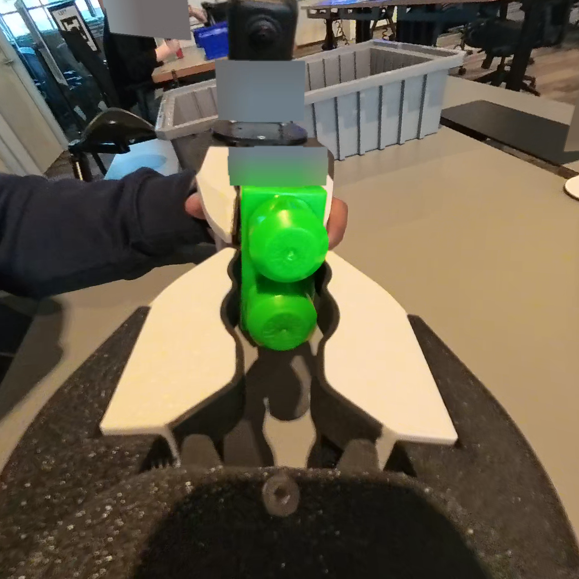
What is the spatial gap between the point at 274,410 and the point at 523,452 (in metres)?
0.165

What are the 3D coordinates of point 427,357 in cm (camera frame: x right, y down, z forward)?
(3.5, 1.7, 8.3)

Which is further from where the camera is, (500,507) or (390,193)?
(390,193)

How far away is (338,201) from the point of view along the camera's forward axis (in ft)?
0.756

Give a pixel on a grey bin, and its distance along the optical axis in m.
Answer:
(382, 101), 0.421 m

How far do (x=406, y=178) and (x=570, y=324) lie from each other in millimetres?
244

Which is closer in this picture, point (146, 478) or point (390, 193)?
point (146, 478)

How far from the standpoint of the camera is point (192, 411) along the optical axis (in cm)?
6.7

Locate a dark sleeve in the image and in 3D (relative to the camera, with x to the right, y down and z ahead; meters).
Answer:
[44,223], at (-0.250, -0.069, 0.309)

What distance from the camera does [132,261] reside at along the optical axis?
13.15 inches

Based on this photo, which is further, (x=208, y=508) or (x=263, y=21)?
(x=263, y=21)

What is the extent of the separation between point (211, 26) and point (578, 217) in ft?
6.555

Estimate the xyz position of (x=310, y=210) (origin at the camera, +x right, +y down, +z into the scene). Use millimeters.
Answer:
(7, -27, 105)

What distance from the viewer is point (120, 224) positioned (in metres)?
0.315

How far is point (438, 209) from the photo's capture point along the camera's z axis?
34.3 centimetres

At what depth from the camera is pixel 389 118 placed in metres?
0.446

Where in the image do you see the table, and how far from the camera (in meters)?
[472,304], 0.249 meters

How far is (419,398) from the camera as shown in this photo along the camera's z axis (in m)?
0.073

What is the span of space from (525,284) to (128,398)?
291mm

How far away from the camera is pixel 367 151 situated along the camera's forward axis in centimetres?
47.5
